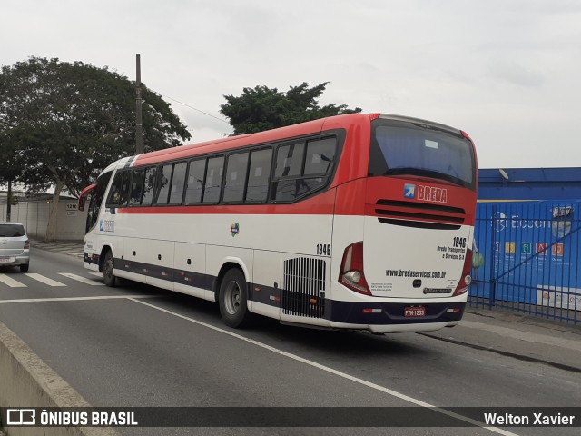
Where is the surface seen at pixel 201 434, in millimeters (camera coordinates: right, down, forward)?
(-743, 1817, 4391)

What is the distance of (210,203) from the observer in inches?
379

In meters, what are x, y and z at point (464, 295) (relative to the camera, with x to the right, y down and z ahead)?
(2.58, 1.15, 7.76)

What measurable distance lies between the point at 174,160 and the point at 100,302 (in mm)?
3445

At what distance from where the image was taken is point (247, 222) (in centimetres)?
857

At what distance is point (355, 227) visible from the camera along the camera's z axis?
6773mm

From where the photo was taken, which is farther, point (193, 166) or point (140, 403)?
point (193, 166)

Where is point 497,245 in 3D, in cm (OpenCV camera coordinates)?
(457, 61, 1158)

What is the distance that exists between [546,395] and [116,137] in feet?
94.4

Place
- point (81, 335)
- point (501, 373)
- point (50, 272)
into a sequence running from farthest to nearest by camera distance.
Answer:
point (50, 272)
point (81, 335)
point (501, 373)

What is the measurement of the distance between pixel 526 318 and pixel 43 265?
16.4 meters

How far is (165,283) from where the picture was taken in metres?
11.0

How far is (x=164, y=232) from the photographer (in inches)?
438

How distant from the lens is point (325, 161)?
23.7 feet

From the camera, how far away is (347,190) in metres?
6.83

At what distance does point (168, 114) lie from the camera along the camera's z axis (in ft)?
110

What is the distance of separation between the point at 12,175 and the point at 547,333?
1191 inches

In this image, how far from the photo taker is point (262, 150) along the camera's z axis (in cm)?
851

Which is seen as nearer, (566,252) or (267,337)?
(267,337)

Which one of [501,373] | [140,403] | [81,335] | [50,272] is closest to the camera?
[140,403]

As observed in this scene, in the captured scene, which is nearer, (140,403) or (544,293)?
(140,403)

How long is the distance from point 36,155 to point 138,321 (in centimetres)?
2325

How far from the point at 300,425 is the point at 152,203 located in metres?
8.04
